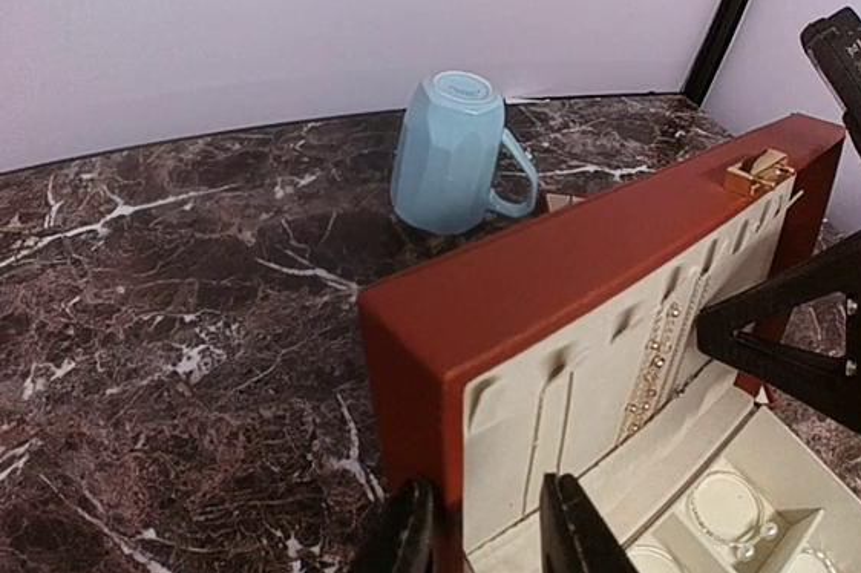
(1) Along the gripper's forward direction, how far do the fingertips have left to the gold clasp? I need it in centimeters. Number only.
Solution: 6.6
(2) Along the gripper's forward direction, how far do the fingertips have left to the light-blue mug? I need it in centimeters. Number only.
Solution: 29.2
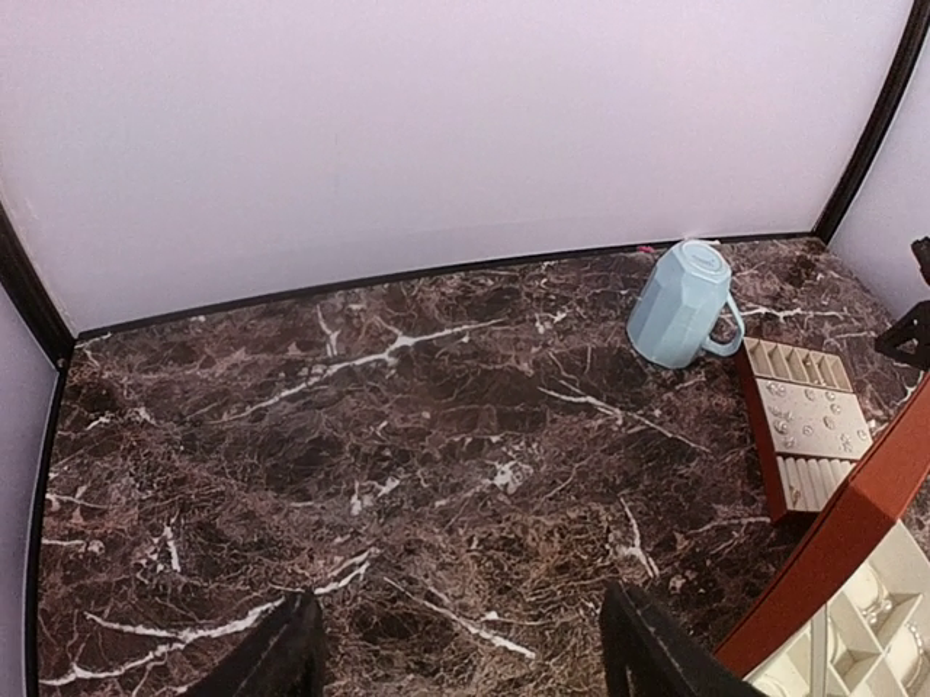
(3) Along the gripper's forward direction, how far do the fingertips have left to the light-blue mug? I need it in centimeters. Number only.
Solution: 33.2
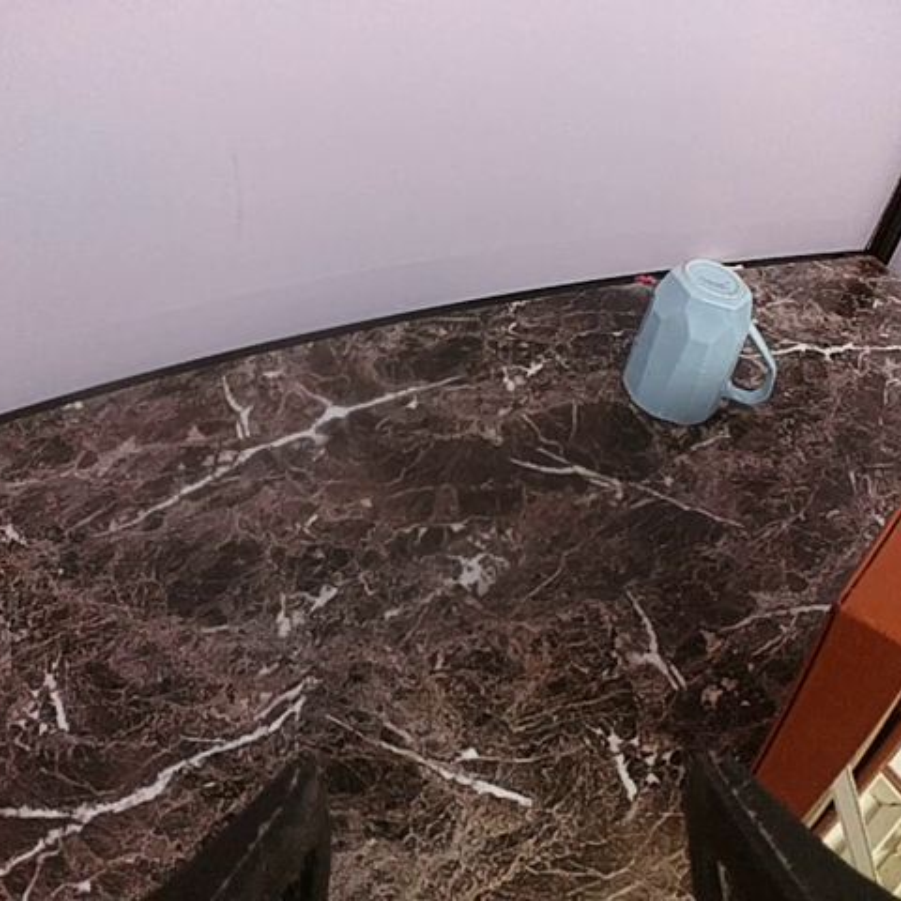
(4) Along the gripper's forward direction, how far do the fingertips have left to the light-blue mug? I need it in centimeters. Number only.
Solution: 36.4
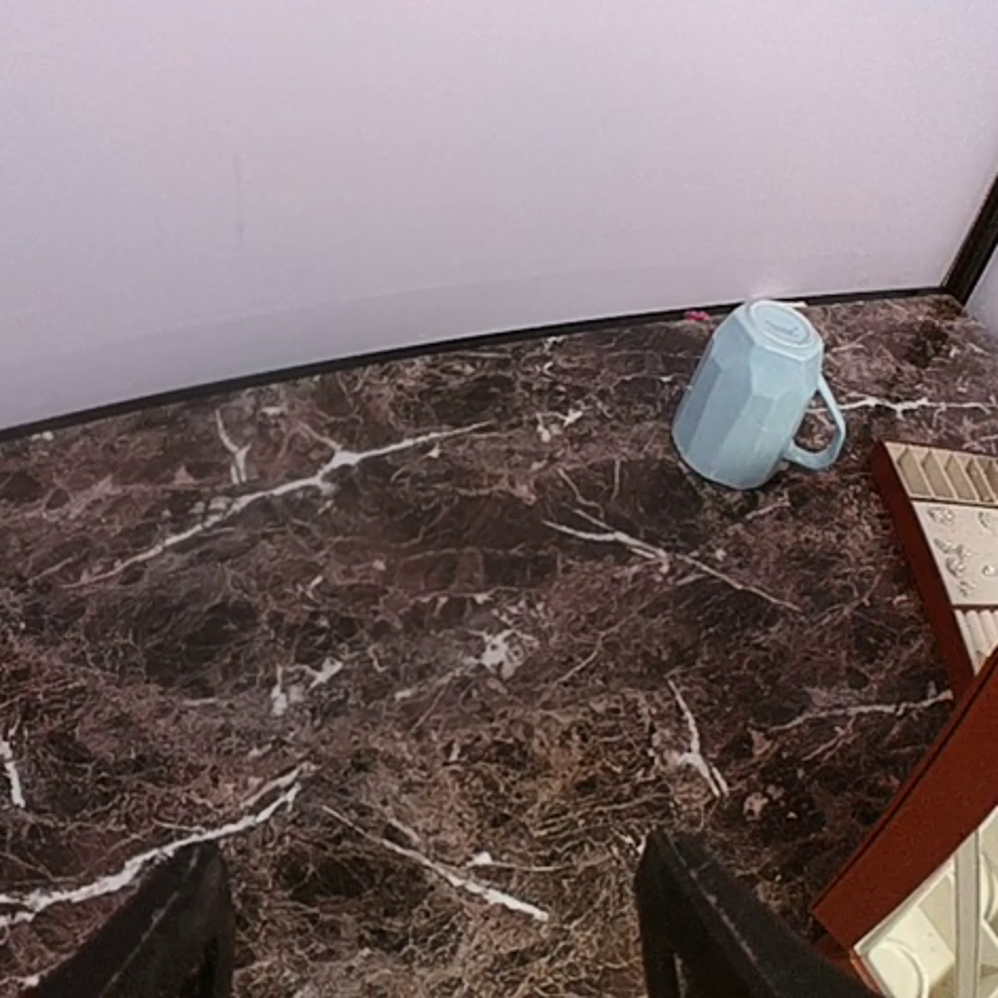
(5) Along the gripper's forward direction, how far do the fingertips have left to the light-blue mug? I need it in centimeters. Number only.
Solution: 33.4
